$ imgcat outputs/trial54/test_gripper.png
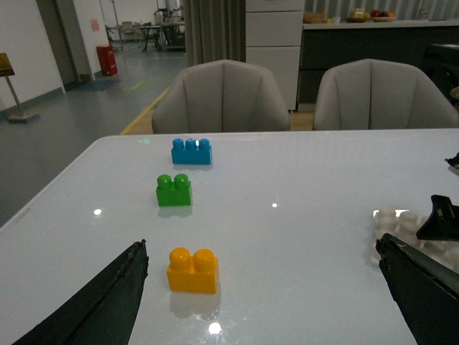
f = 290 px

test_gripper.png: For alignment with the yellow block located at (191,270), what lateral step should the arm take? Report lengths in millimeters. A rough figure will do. left by 57 millimeters
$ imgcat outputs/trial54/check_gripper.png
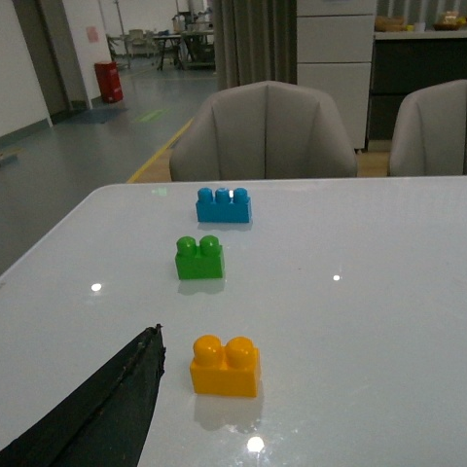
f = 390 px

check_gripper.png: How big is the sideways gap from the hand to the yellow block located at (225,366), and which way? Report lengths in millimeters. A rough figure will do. left by 56 millimeters
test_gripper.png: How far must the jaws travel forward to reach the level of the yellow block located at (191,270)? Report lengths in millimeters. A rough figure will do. 181 millimeters
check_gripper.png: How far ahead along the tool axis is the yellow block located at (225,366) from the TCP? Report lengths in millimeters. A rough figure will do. 182 millimeters
